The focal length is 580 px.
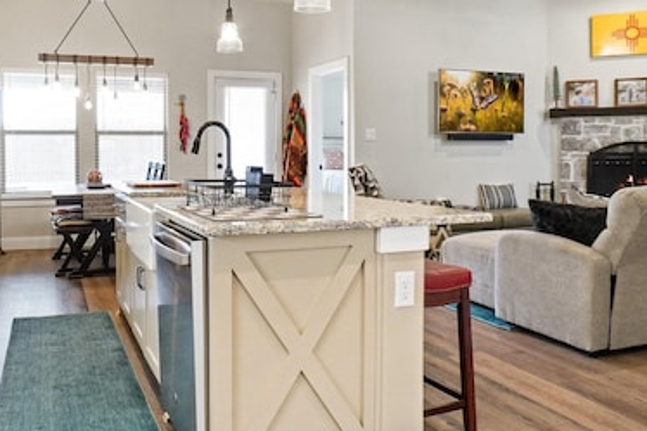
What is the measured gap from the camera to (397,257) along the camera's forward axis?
2185mm

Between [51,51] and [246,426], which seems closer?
[246,426]

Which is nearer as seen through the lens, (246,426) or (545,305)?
(246,426)

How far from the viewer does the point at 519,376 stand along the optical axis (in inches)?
129

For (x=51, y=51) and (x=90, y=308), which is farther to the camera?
(x=51, y=51)

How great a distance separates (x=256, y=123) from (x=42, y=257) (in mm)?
3056

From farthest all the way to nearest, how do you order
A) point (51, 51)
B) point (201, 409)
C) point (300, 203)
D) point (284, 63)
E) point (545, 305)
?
point (284, 63) → point (51, 51) → point (545, 305) → point (300, 203) → point (201, 409)

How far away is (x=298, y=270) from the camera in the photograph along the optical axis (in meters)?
2.03

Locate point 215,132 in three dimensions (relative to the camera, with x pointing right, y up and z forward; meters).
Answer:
(-1.39, 1.06, 7.17)

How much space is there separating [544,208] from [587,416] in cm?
139

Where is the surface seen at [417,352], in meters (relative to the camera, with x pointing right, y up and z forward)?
(0.34, -0.50, 2.29)

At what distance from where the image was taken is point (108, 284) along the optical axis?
4.89 meters

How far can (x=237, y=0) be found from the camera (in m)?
6.92

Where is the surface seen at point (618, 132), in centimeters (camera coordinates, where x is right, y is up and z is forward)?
(336, 99, 719)

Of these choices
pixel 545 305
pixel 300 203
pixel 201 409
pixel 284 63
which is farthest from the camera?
pixel 284 63

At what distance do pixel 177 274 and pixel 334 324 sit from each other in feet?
1.96

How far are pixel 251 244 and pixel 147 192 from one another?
5.27 feet

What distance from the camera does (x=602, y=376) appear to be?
3.34 metres

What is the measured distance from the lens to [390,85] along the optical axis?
250 inches

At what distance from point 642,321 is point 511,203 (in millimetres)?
3434

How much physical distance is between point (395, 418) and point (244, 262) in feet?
2.76

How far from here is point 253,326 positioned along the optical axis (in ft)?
6.52

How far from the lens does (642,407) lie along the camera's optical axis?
2.98 metres
